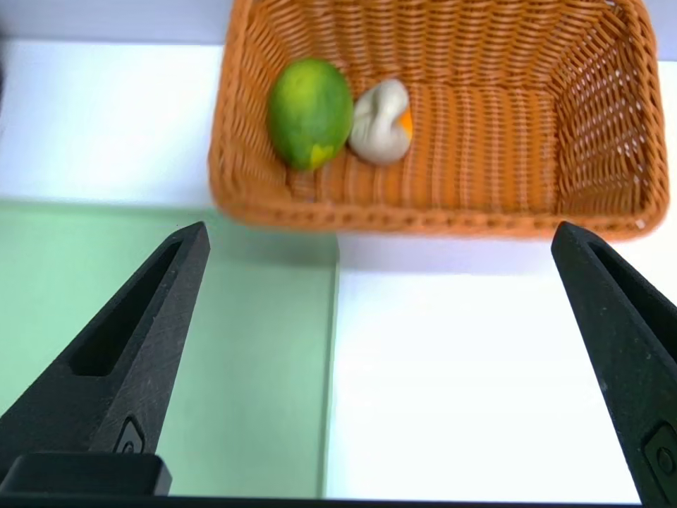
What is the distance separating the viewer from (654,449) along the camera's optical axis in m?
0.08

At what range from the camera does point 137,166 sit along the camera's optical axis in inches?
15.89

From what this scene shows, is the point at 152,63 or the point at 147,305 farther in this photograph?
the point at 152,63

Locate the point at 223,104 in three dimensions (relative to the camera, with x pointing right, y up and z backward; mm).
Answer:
(-79, 103, -315)

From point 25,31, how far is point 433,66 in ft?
1.26

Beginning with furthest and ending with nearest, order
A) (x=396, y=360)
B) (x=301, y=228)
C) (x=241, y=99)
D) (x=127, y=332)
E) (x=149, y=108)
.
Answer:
(x=149, y=108)
(x=396, y=360)
(x=241, y=99)
(x=301, y=228)
(x=127, y=332)

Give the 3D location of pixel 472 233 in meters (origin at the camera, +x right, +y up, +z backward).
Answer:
(0.085, 0.013, -0.288)

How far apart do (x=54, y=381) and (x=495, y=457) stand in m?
0.33

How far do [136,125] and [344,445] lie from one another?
330mm

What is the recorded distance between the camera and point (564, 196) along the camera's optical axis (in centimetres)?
36.1

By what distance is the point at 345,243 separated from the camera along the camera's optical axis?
0.38m

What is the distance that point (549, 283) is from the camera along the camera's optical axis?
1.196 ft

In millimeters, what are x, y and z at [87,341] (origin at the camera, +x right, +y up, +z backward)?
(-44, -15, -79)

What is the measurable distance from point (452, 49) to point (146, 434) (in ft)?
1.22

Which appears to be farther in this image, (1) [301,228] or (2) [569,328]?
(2) [569,328]

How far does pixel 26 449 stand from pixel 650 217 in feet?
1.07

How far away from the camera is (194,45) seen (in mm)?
437

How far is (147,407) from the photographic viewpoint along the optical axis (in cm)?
8.1

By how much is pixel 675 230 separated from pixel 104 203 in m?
0.48

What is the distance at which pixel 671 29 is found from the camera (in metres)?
0.38

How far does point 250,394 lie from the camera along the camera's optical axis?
1.133ft

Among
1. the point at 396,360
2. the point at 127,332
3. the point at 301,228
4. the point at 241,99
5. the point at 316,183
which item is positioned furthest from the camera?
the point at 316,183

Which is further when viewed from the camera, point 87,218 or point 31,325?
point 87,218
